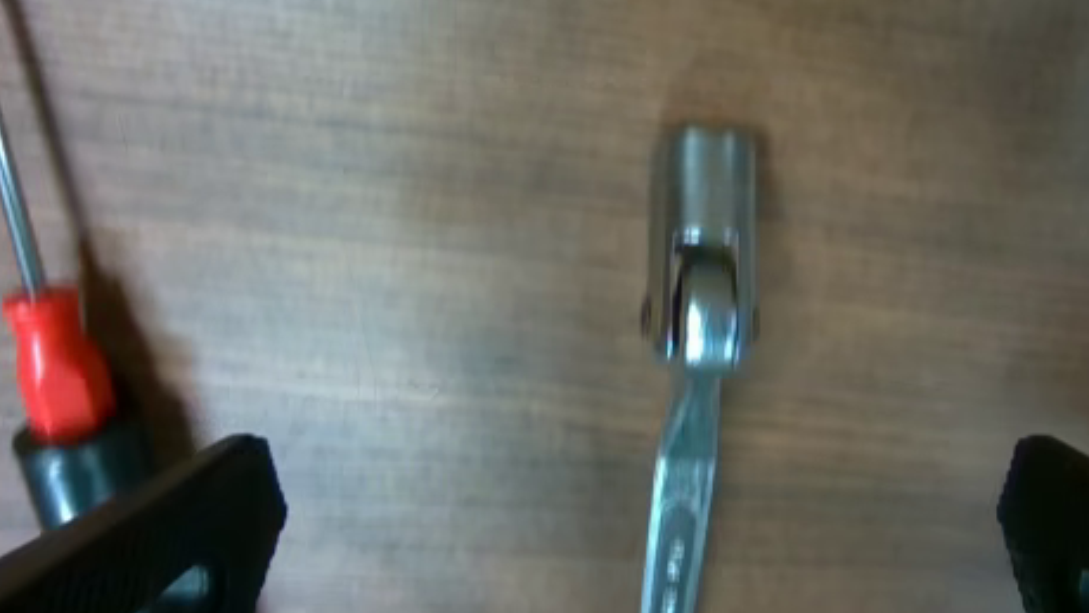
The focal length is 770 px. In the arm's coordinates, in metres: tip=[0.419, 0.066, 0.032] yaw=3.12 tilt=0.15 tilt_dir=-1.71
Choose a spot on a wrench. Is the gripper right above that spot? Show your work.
Wrench: pixel (704, 247)
Going straight down, the gripper lands at: (639, 315)
Error right in the image: about 0.009 m
Error up in the image: about 0.021 m
Image right, in the arm's axes = (cos(yaw), sin(yaw)) = (cos(3.12), sin(3.12)) = (-1.000, 0.022)
Image up, in the arm's axes = (-sin(yaw), cos(yaw)) = (-0.022, -1.000)
Move = error right * image right + error up * image up = 0.009 * (-1.000, 0.022) + 0.021 * (-0.022, -1.000) = (-0.009, -0.021) m
Target = tip + move = (0.419, 0.066) + (-0.009, -0.021) = (0.410, 0.045) m
Length of the move = sqrt((-0.009)^2 + (-0.021)^2) = 0.023 m
Lined up (within 0.02 m)? 0.023 >= 0.02, so no
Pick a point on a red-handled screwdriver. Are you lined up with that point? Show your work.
Red-handled screwdriver: pixel (53, 353)
Going straight down, the gripper lands at: (639, 315)
Error right in the image: about -0.095 m
Error up in the image: about -0.001 m
Image right, in the arm's axes = (cos(yaw), sin(yaw)) = (cos(3.12), sin(3.12)) = (-1.000, 0.022)
Image up, in the arm's axes = (-sin(yaw), cos(yaw)) = (-0.022, -1.000)
Move = error right * image right + error up * image up = -0.095 * (-1.000, 0.022) + (-0.001) * (-0.022, -1.000) = (0.095, -0.001) m
Target = tip + move = (0.419, 0.066) + (0.095, -0.001) = (0.514, 0.065) m
Length of the move = sqrt(0.095^2 + (-0.001)^2) = 0.095 m
Lined up (within 0.02 m)? 0.095 >= 0.02, so no
